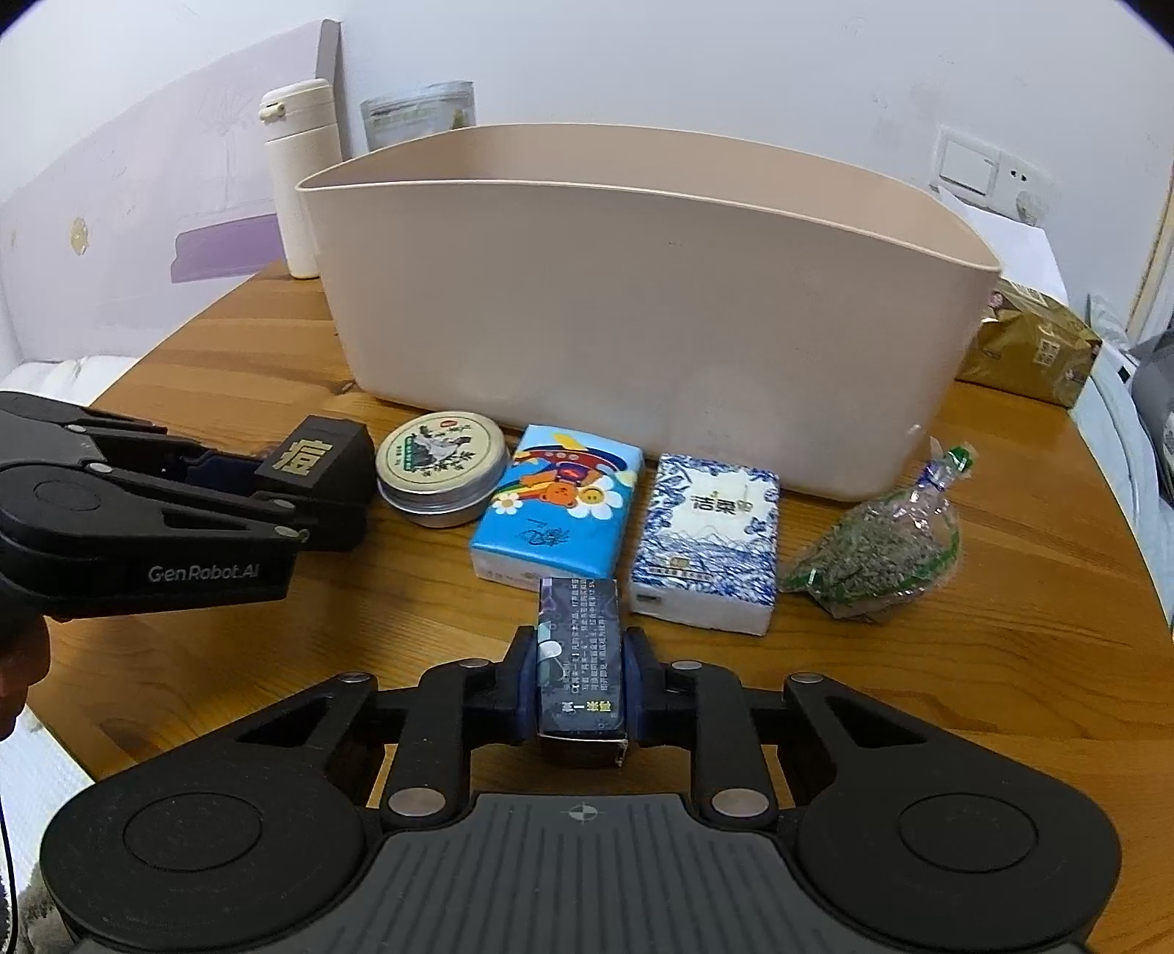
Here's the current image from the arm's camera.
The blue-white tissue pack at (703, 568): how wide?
5 centimeters
